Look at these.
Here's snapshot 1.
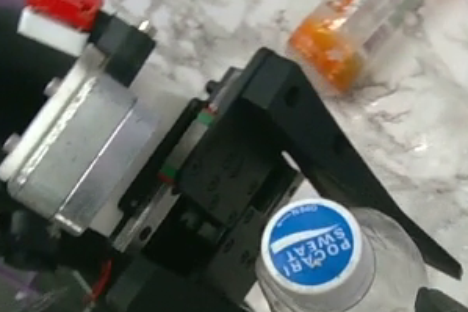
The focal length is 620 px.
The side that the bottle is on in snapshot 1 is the right.
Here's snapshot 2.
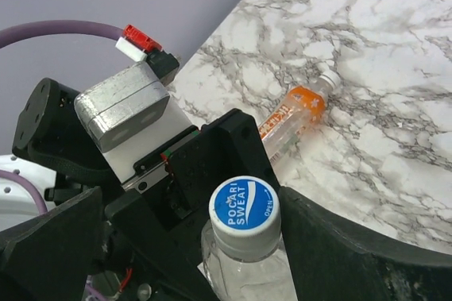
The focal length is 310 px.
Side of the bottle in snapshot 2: right.
